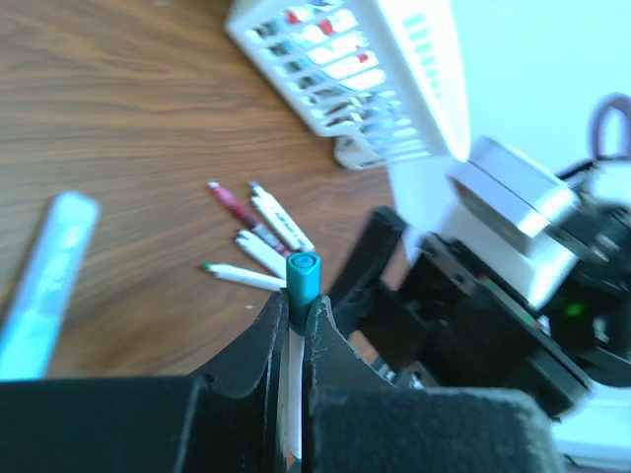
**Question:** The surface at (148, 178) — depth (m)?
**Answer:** Roughly 0.284 metres.

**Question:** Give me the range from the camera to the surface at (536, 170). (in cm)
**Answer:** The surface at (536, 170) sits about 14.4 centimetres away.

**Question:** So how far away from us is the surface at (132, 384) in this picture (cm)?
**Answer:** About 3.3 centimetres from the camera.

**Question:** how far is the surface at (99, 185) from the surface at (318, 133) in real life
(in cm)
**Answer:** Around 28.8 centimetres, point to point.

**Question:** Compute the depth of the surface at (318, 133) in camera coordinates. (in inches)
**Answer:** 19.0 inches.

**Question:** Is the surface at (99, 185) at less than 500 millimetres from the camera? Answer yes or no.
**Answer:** yes

